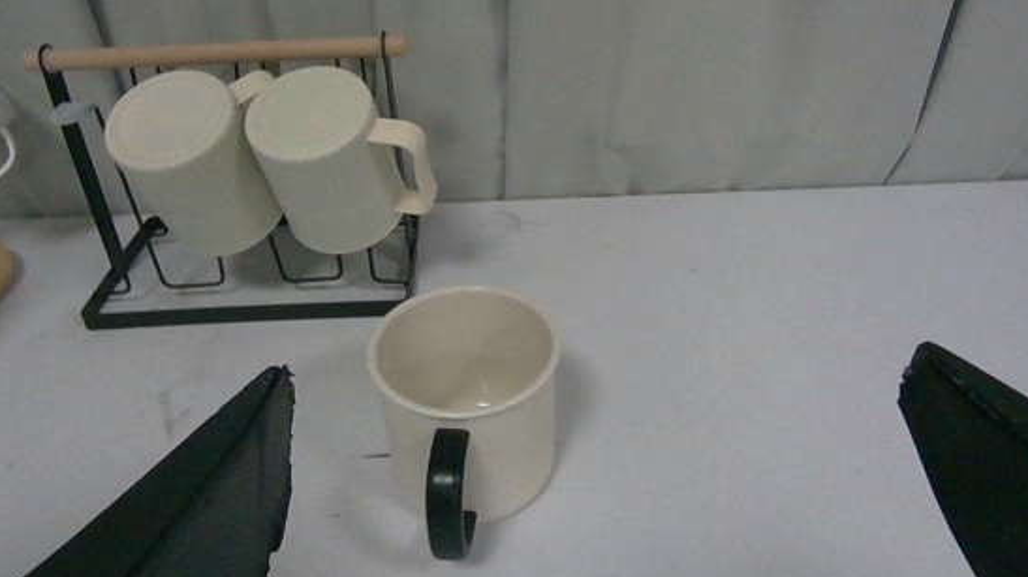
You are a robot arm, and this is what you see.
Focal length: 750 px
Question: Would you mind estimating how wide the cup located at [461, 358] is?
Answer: 8.2 cm

